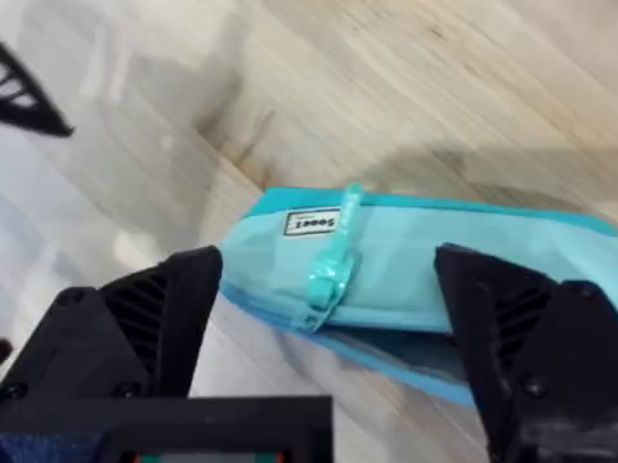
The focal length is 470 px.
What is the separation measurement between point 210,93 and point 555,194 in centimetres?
22.8

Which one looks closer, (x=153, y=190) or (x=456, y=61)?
(x=456, y=61)

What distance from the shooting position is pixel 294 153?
1.009ft

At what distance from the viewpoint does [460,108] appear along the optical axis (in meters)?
0.282

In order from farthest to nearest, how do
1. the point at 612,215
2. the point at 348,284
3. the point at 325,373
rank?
1. the point at 325,373
2. the point at 612,215
3. the point at 348,284

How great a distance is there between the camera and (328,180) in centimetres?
30.4

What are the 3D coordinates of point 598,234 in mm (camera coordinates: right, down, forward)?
(141, 2, 224)

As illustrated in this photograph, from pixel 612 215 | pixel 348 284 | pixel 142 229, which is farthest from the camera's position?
pixel 142 229

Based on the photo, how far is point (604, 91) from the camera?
26.3cm

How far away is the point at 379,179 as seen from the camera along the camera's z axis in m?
0.296

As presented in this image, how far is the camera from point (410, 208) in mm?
250

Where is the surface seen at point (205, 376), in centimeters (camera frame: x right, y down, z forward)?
(-7.3, 10.2, 33.5)

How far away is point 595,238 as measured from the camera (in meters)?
0.222

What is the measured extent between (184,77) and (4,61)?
15.9cm

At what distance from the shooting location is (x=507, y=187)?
0.917ft

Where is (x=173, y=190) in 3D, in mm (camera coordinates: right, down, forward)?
(-94, -28, 329)

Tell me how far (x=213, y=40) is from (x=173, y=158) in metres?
0.084

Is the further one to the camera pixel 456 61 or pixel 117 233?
pixel 117 233

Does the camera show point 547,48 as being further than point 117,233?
No

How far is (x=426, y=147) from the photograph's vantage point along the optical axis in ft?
0.946

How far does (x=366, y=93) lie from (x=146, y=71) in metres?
0.153

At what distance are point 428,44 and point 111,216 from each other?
24.5cm

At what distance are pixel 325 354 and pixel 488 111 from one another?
0.186 m
